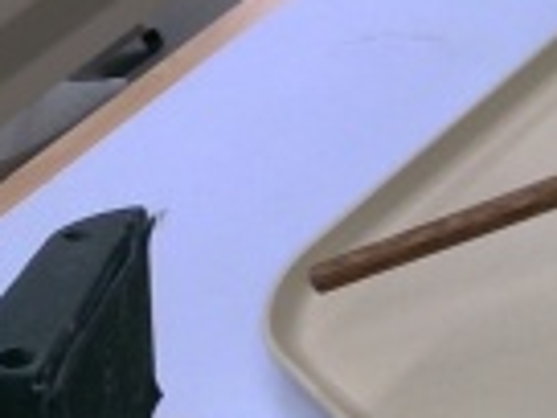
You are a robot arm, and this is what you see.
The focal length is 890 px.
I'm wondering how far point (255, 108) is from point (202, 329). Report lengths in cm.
13.8 centimetres
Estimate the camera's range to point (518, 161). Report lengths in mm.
286 millimetres
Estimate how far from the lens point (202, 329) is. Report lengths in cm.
30.4 centimetres
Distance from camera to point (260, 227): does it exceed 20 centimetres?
yes
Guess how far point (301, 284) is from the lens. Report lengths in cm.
28.2 centimetres
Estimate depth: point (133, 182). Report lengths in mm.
411 millimetres
